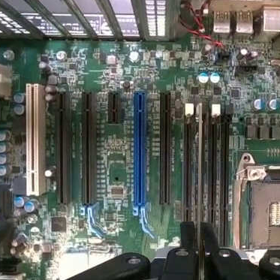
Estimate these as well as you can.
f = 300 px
Need depth of the motherboard at (115,161) from the camera.
24.6cm
Compute the depth of the surface at (151,216) in camera coordinates.
24.4cm
Camera distance of the surface at (141,42)?
24.1cm
distance from the motherboard at (115,161) to the surface at (261,178)?
12.1cm
